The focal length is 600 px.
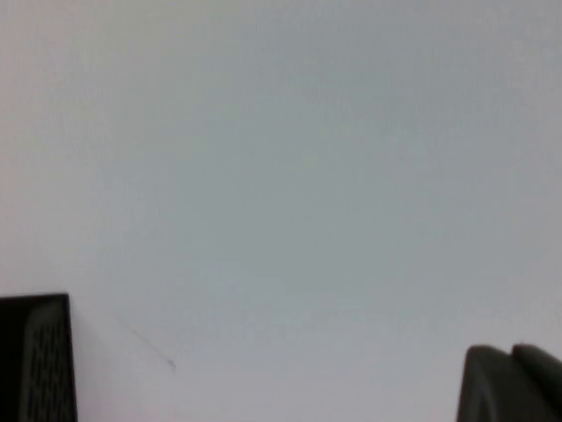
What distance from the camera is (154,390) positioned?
61.1 cm

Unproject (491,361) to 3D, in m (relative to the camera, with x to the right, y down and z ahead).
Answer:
(0.037, 0.027, 0.107)

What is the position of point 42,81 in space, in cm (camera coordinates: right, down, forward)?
(-24.1, -13.1, 61.1)

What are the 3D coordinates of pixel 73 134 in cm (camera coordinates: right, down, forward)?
(-21.1, -7.7, 61.1)

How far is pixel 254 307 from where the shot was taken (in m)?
0.599

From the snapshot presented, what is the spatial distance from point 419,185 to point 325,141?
0.099 meters

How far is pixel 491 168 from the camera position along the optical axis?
0.572 meters

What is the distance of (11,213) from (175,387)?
0.814ft

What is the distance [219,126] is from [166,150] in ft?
0.196

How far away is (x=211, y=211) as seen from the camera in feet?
1.970

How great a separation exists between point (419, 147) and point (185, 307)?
11.05 inches

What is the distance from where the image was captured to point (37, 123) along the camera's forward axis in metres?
0.615

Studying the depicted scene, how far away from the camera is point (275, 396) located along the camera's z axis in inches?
23.57

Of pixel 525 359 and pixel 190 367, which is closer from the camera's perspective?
pixel 525 359

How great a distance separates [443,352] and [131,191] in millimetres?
347

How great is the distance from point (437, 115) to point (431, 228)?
10.8 centimetres

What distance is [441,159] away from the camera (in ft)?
1.890

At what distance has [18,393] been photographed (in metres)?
0.516

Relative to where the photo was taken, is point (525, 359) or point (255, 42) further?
point (255, 42)

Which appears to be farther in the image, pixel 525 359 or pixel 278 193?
pixel 278 193

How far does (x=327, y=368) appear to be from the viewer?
23.34 inches
